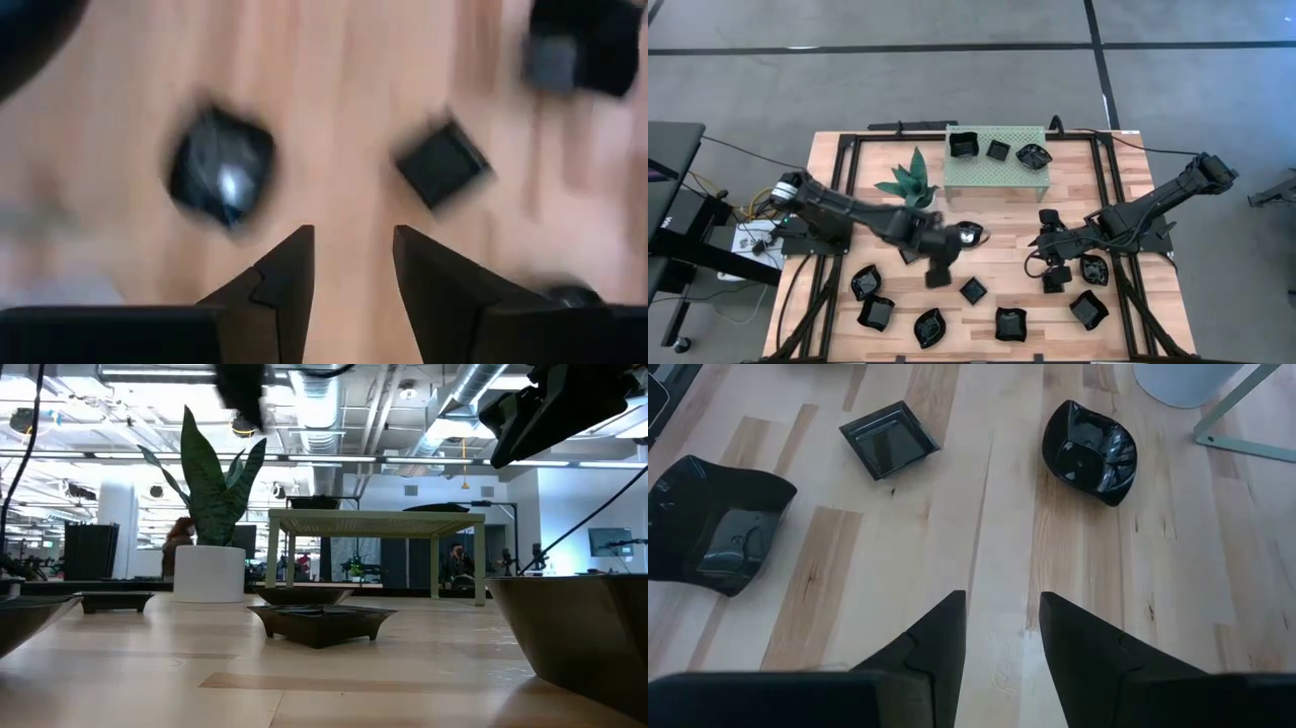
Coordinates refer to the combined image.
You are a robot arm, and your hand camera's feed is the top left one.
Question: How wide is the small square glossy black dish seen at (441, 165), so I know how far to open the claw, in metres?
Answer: The breadth of the small square glossy black dish seen at (441, 165) is about 0.062 metres.

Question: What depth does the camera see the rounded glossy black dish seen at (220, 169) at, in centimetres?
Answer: The camera sees the rounded glossy black dish seen at (220, 169) at a depth of 25.0 centimetres.

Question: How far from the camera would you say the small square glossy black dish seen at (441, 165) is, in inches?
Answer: The z-distance from the camera to the small square glossy black dish seen at (441, 165) is 10.4 inches.

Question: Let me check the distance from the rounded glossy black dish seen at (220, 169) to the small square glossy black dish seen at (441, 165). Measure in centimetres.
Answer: The distance from the rounded glossy black dish seen at (220, 169) to the small square glossy black dish seen at (441, 165) is 17.5 centimetres.

